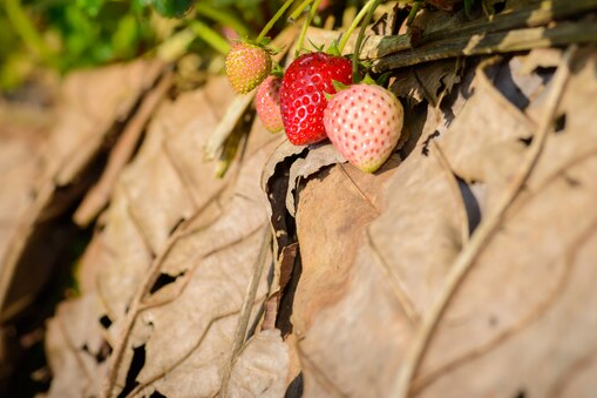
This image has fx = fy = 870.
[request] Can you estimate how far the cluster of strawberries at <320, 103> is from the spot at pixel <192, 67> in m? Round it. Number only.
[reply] 0.13
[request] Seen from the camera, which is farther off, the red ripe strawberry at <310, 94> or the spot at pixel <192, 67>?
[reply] spot at pixel <192, 67>
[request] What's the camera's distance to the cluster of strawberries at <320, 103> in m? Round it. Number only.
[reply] 0.28
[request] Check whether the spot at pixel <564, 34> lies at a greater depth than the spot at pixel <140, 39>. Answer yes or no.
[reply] No
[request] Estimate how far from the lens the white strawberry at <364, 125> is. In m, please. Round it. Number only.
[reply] 0.26
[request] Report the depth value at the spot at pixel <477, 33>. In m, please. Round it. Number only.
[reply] 0.26
